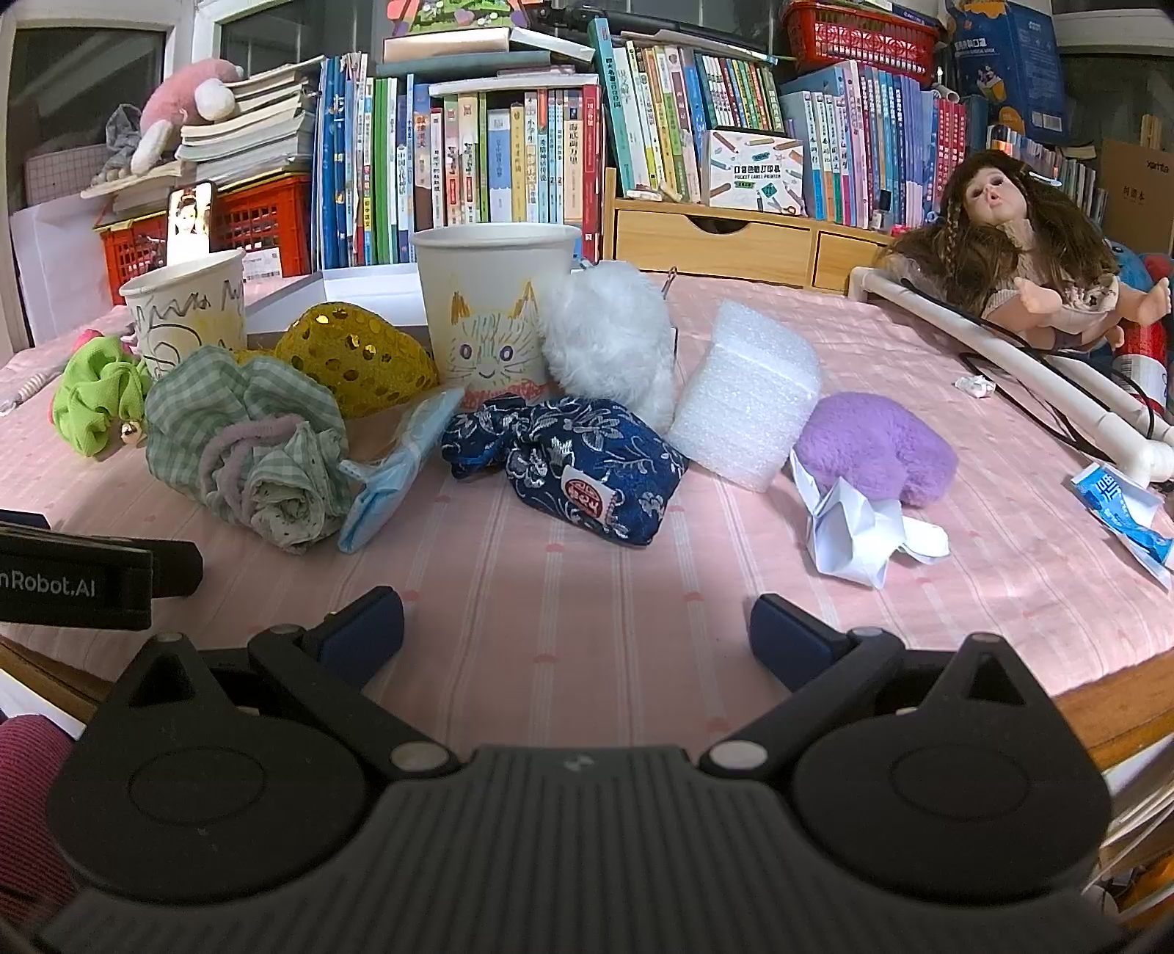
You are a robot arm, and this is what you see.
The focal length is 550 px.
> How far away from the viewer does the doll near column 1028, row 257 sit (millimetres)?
It's 332 mm away.
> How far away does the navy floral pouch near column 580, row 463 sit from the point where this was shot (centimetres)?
Somewhere near 18.2 cm.
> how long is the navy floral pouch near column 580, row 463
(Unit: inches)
Approximately 3.1 in.
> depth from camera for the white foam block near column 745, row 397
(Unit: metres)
About 0.198 m.
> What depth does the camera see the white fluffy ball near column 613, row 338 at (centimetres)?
Close to 20.3 cm.
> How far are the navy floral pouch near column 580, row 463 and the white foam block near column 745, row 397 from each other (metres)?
Approximately 0.069 m.
